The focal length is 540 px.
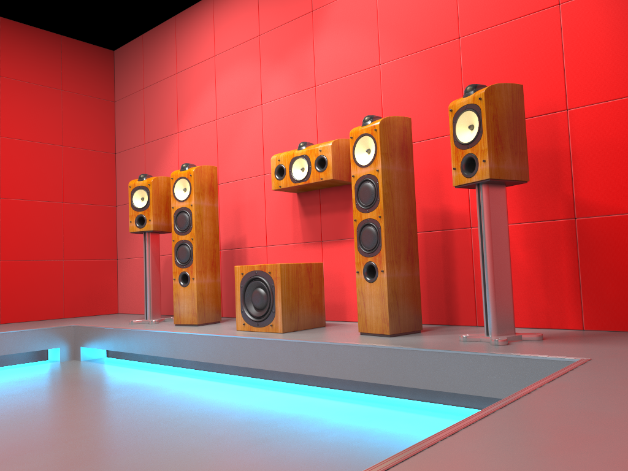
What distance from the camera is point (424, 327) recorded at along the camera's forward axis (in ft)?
9.16

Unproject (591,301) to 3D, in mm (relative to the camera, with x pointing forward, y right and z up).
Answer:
(2403, 1226, -291)

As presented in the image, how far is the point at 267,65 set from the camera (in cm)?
380

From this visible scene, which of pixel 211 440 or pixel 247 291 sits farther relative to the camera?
pixel 247 291

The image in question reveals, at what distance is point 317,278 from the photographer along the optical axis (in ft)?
9.95

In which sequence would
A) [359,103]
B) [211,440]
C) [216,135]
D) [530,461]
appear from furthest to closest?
[216,135] → [359,103] → [211,440] → [530,461]

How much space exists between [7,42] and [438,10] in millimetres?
3567

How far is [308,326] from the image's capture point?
116 inches

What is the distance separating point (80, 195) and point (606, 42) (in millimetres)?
4200

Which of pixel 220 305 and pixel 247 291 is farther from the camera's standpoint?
pixel 220 305

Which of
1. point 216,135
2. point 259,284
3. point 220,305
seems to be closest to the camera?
point 259,284

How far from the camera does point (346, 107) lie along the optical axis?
10.9ft

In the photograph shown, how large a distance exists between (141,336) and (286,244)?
1085 millimetres

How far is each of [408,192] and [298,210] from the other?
1.12 m

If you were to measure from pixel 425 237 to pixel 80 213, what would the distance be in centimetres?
328

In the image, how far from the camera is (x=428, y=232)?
2944mm

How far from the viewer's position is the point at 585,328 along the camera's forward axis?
7.93ft

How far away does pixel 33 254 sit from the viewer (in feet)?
14.8

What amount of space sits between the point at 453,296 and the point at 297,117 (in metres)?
1.58

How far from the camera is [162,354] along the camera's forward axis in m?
3.18

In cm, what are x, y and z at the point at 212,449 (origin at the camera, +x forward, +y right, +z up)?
(176, -33, -69)

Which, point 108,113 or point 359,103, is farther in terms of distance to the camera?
point 108,113

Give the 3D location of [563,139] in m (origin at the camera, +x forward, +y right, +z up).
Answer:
(2.50, 1.15, 0.44)
